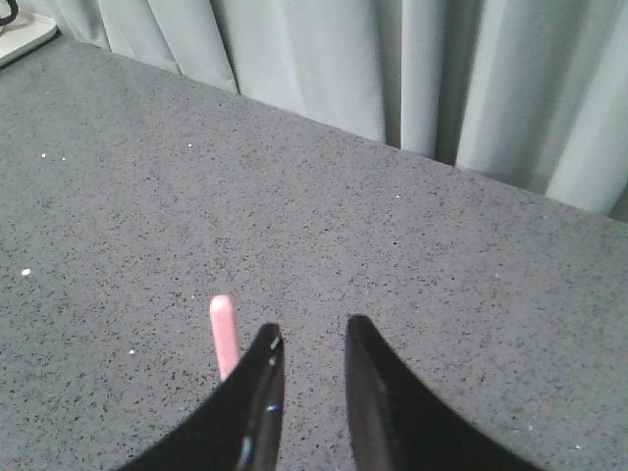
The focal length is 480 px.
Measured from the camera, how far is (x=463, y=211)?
429mm

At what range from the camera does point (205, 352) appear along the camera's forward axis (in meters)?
0.358

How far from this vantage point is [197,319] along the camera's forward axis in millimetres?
378

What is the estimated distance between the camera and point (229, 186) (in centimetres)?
47.7

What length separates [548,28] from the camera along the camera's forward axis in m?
0.366

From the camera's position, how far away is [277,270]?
1.323 feet

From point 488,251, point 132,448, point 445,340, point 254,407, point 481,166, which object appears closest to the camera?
point 254,407

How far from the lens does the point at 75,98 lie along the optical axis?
1.995 feet

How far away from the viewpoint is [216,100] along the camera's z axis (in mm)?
576

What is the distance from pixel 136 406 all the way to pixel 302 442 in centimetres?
11.8

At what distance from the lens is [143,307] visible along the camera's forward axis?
15.33 inches

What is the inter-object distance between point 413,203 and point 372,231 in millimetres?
50

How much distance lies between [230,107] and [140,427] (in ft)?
1.188

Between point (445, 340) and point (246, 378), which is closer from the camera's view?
point (246, 378)

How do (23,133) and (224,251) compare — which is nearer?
(224,251)

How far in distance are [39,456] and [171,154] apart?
0.993 ft

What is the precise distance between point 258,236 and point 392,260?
12.0 cm

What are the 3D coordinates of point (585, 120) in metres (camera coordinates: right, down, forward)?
(0.214, -0.081, 0.381)

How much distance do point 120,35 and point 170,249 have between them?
0.365m

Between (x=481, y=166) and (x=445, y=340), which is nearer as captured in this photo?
(x=445, y=340)

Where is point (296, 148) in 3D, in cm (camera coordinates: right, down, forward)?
(-1.5, -7.9, 50.6)

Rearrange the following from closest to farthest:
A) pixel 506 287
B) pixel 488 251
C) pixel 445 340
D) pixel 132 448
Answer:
1. pixel 132 448
2. pixel 445 340
3. pixel 506 287
4. pixel 488 251

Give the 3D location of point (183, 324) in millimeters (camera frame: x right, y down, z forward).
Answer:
(-99, 78, 376)
